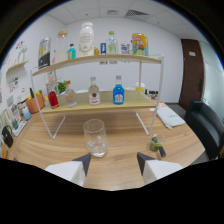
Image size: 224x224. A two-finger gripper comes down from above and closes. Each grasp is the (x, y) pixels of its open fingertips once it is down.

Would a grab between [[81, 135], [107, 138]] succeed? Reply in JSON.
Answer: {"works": true}

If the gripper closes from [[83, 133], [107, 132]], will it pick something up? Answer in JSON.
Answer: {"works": true}

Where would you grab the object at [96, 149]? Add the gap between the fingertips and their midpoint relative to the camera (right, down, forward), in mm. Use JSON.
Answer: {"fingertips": [[81, 135], [108, 131]], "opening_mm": 84, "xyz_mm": [-52, 64, 257]}

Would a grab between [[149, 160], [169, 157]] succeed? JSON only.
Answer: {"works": false, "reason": "off_balance"}

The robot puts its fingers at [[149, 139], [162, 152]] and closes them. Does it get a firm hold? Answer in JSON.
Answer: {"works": false, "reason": "slips"}

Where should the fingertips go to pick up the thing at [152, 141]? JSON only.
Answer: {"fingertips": [[146, 147], [165, 145]]}

